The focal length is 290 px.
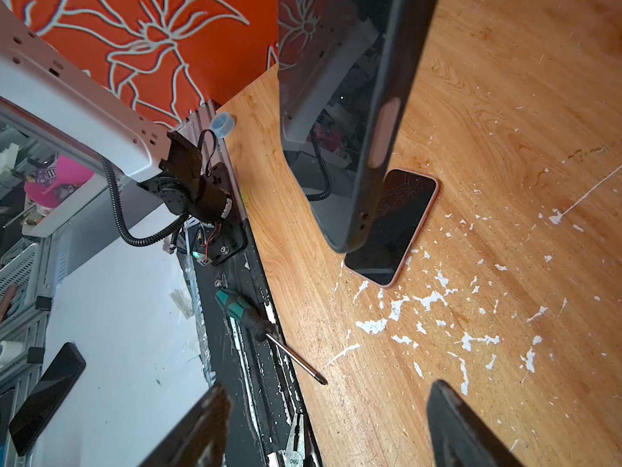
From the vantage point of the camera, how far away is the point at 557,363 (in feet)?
0.82

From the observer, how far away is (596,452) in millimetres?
220

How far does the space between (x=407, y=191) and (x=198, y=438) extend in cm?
35.3

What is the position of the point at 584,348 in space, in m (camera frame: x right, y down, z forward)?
(0.253, 0.099, 0.245)

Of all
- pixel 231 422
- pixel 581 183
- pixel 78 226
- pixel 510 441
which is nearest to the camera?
pixel 231 422

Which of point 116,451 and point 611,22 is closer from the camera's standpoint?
point 611,22

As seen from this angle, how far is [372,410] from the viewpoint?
0.31 metres

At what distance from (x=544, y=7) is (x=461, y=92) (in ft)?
0.54

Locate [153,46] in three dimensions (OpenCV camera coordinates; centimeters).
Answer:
(-31.5, -35.2, 60.0)

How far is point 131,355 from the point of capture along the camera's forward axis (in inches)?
19.88

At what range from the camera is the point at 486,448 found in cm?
6.4

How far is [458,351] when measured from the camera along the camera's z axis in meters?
0.29

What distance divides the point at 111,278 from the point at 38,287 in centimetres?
27.6

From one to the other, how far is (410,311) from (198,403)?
0.29 metres

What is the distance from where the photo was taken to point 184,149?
1.362ft

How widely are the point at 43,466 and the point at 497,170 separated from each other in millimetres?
815

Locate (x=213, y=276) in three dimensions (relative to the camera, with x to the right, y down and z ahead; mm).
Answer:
(-160, 66, 485)

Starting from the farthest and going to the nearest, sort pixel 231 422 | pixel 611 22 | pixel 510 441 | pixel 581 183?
pixel 611 22 → pixel 581 183 → pixel 510 441 → pixel 231 422

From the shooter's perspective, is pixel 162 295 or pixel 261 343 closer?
pixel 261 343

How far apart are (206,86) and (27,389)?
2.251 feet

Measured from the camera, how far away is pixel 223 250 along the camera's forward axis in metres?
0.48

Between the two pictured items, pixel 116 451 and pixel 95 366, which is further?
pixel 95 366

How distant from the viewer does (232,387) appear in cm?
39.6
